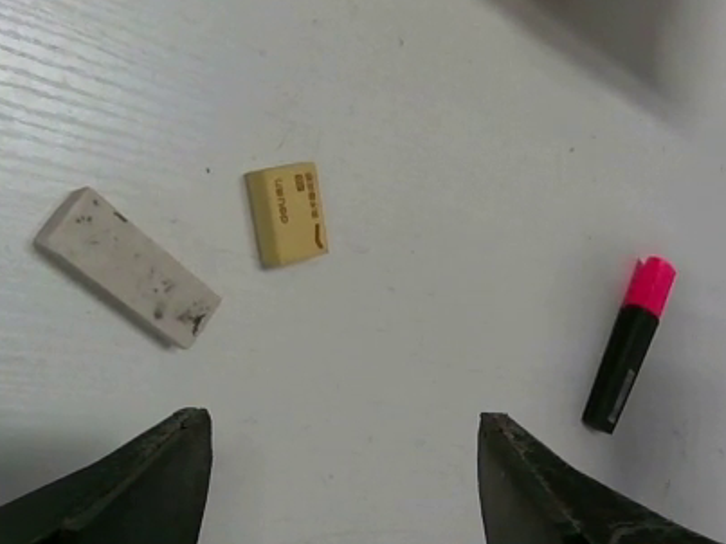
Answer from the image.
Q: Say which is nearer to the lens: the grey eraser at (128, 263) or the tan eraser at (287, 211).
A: The grey eraser is nearer the lens.
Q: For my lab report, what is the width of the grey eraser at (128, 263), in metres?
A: Maybe 0.021 m.
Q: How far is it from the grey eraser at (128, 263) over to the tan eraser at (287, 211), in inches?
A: Around 2.3 in.
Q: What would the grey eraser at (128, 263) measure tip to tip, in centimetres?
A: Maybe 5.5 cm.
